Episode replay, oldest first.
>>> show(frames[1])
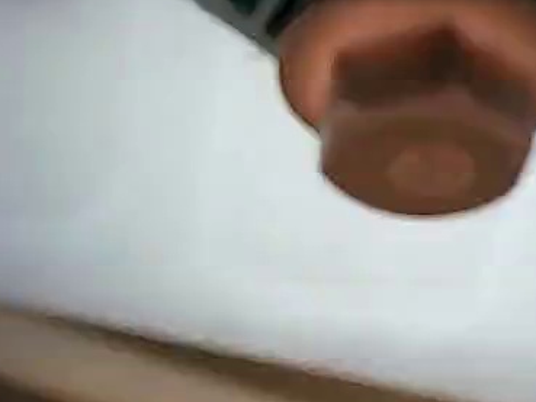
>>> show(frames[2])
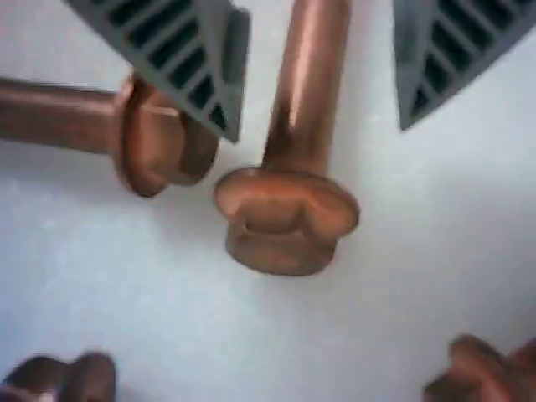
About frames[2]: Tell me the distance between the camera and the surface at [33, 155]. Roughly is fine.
14 cm from the camera.
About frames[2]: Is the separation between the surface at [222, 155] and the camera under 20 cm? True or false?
true
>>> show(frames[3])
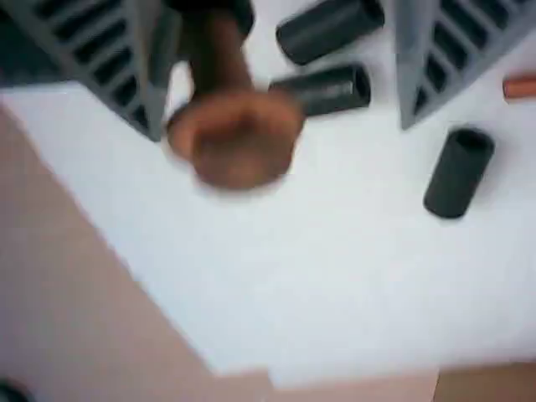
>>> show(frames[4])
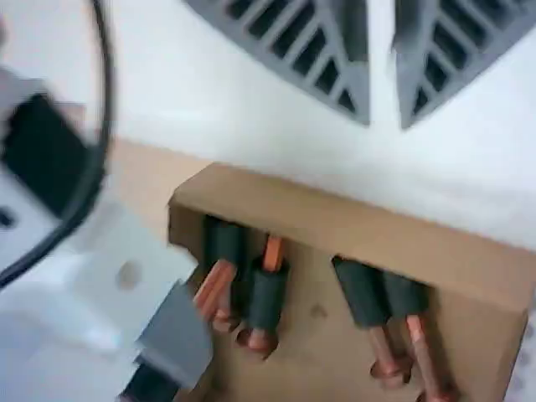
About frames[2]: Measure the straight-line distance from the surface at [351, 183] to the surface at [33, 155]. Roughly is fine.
approx 12 cm
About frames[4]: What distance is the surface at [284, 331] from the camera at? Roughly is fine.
Maybe 29 cm.
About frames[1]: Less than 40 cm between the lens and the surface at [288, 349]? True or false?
true
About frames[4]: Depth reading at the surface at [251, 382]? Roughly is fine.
Its depth is about 30 cm.
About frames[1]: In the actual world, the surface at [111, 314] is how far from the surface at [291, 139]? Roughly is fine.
Close to 10 cm.
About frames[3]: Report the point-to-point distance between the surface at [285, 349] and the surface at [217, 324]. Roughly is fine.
The distance is about 5 cm.
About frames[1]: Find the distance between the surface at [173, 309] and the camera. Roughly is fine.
Close to 25 cm.
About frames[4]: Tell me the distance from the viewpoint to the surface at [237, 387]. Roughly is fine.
The surface at [237, 387] sits about 30 cm away.
